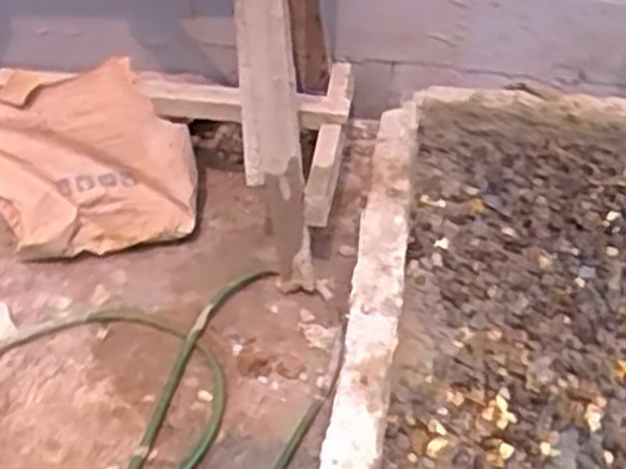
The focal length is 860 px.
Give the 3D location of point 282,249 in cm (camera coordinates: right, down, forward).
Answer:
(-5.8, 3.0, 165.2)

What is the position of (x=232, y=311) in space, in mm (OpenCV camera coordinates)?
(-152, 146, 1618)

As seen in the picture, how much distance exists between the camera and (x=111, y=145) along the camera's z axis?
1.655 metres

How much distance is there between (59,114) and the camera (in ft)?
5.435

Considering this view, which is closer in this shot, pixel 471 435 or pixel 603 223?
pixel 471 435

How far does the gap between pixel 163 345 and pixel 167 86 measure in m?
0.504

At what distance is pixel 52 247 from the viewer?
162.1 centimetres

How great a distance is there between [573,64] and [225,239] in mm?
778

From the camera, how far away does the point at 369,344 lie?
131.5 centimetres

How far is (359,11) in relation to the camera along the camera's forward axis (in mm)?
1733

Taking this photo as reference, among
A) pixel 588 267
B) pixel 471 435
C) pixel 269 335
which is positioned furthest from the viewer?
pixel 269 335

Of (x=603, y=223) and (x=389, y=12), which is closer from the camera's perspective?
(x=603, y=223)

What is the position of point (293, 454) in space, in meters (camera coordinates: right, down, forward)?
(-0.033, 0.368, 1.436)

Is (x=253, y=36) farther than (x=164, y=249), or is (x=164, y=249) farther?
(x=164, y=249)

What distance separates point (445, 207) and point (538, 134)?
252 millimetres

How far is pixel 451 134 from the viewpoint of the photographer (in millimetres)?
1704

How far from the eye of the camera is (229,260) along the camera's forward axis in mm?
1694

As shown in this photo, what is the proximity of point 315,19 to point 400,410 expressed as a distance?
777 millimetres

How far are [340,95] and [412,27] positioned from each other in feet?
0.720

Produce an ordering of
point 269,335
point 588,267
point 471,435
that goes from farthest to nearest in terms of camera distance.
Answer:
point 269,335, point 588,267, point 471,435

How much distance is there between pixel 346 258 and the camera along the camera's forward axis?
1.683 metres

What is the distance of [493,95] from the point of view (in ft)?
5.549

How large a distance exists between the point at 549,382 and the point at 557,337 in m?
0.092
